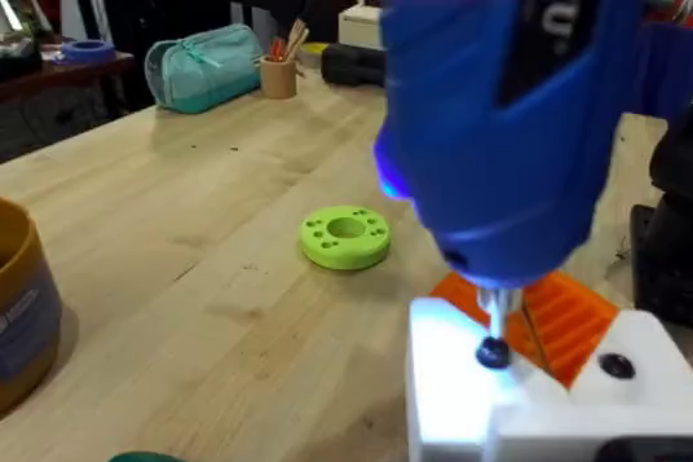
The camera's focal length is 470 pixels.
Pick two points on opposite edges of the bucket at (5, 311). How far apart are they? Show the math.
Physical size ≈ 12.5 cm
Edge pixels: (21, 207), (21, 400)
Size in pixels = 400 - 207 = 193 px
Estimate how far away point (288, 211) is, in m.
0.512
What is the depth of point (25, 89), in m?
1.003
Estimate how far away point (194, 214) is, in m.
0.495
